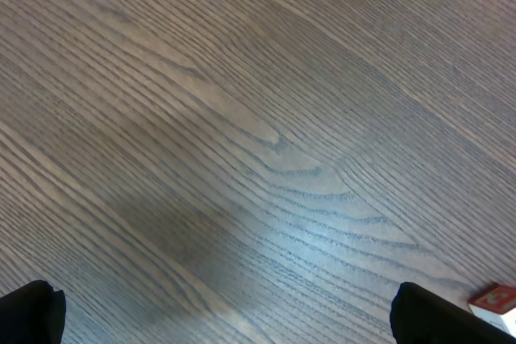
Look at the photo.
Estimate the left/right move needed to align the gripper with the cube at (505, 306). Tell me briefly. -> Best guess: 19.8cm to the right.
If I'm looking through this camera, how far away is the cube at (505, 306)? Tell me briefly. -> Close to 22.4cm.
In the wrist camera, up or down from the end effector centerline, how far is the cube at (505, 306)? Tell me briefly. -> 10.2cm down relative to the gripper axis.
